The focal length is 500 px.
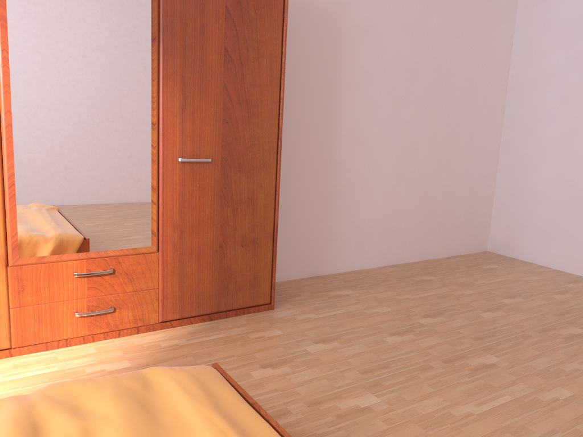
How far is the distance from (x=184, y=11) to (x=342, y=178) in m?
1.75

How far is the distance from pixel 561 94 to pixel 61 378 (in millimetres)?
4218

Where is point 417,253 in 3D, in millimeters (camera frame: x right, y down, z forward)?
(1092, 303, 4372)

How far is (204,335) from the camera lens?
8.69 ft

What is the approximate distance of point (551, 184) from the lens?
14.3 ft

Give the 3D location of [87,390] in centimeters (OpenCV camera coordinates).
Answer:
(-57, 48, 142)

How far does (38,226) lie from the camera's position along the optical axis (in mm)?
2265

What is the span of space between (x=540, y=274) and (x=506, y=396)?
7.53 feet

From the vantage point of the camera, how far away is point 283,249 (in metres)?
3.59

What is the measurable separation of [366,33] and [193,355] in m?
2.56

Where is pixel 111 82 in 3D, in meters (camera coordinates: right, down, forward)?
(-0.83, -0.62, 2.32)

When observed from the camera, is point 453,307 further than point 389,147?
No

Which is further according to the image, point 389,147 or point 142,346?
point 389,147

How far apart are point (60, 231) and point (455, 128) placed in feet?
10.9

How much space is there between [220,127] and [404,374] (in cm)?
154

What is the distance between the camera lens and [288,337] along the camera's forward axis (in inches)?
105

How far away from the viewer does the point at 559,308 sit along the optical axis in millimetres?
3362

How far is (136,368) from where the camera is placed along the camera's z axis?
2.26m

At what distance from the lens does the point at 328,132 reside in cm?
362

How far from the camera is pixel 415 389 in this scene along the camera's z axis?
2203 millimetres

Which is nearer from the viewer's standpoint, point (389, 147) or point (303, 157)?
point (303, 157)

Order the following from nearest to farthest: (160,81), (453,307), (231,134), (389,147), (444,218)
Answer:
(160,81) < (231,134) < (453,307) < (389,147) < (444,218)

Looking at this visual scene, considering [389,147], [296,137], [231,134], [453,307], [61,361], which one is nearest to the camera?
[61,361]
